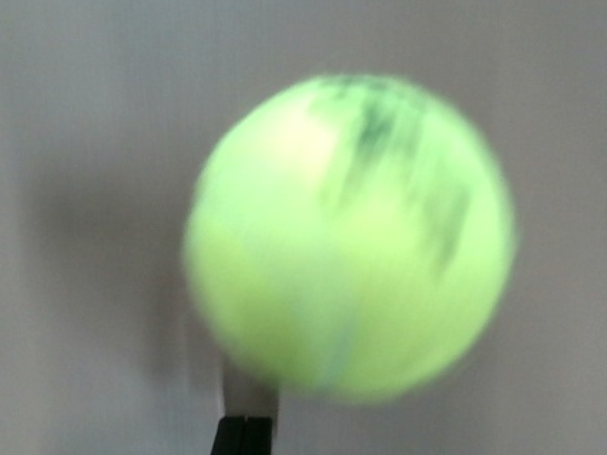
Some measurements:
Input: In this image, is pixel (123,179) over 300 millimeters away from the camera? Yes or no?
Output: no
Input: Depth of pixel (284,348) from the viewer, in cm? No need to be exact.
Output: 13 centimeters
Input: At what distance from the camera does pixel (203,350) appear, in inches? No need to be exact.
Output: 6 inches
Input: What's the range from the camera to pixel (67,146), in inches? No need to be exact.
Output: 6 inches
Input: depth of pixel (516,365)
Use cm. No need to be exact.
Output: 17 centimeters
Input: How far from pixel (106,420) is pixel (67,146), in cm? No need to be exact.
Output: 8 centimeters
